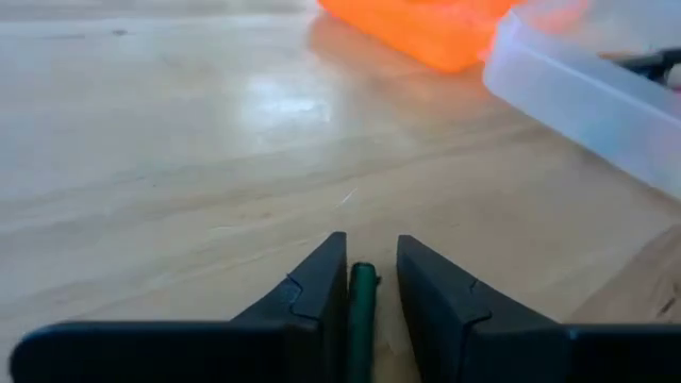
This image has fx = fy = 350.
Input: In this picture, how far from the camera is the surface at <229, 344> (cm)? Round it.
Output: Estimated at 3 centimeters.
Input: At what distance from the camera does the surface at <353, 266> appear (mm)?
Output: Looks like 104 millimeters.
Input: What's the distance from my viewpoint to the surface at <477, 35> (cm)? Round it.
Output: 18 centimeters or so.
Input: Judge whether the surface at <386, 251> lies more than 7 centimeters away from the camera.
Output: yes
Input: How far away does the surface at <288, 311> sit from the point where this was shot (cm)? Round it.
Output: Estimated at 6 centimeters.
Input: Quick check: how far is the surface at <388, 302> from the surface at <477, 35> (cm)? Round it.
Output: Estimated: 15 centimeters.
